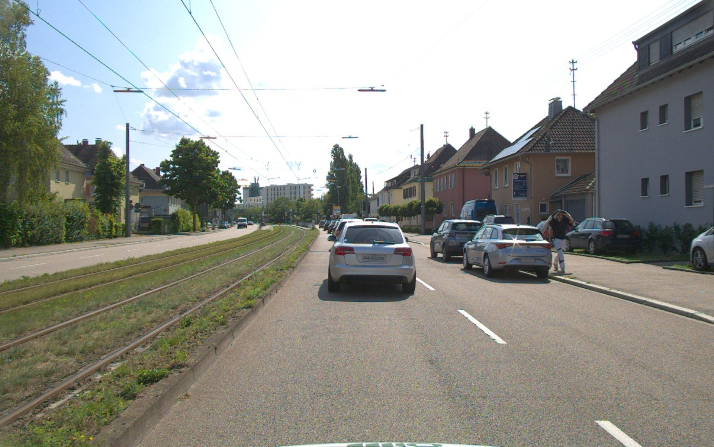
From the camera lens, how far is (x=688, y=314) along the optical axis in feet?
33.6

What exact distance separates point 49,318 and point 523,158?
37.6 m

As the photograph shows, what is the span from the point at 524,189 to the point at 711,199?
794 inches

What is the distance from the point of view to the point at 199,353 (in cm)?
621

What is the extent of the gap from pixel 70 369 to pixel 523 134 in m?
46.9

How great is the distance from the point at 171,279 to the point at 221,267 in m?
3.52

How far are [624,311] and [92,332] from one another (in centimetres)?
855

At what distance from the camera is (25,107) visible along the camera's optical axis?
123ft

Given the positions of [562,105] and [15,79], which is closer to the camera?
[15,79]

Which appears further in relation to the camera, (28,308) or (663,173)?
(663,173)

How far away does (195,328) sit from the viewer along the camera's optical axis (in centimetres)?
786

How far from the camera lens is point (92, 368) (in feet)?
18.4

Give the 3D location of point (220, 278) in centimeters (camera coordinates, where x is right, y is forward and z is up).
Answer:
(-351, 1484, -138)

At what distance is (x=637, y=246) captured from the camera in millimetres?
23629

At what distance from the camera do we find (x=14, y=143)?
3658cm

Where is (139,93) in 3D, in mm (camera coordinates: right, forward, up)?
(-12968, 34810, 6983)

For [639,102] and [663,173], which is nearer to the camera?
[663,173]

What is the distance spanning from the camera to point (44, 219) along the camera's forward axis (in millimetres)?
40912

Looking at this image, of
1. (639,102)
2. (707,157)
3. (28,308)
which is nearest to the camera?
(28,308)

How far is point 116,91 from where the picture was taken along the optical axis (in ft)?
114

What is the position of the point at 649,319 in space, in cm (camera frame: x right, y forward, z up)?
(461, 967, -153)

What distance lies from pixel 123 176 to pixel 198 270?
161 feet

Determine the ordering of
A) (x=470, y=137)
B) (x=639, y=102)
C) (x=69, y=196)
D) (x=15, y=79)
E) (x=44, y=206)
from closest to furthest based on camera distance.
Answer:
1. (x=639, y=102)
2. (x=15, y=79)
3. (x=44, y=206)
4. (x=69, y=196)
5. (x=470, y=137)
